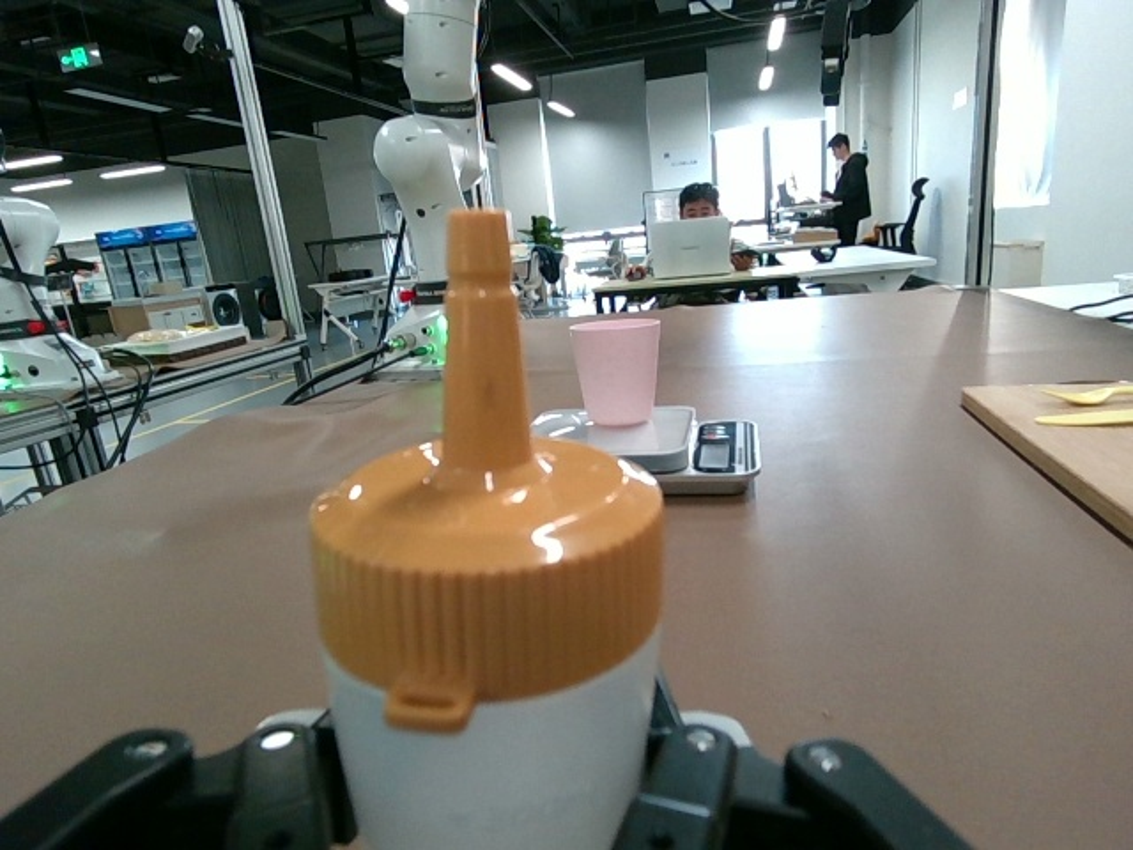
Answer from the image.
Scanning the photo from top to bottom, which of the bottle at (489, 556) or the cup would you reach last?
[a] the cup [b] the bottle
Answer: b
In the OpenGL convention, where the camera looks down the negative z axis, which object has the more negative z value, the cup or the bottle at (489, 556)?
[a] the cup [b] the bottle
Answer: a
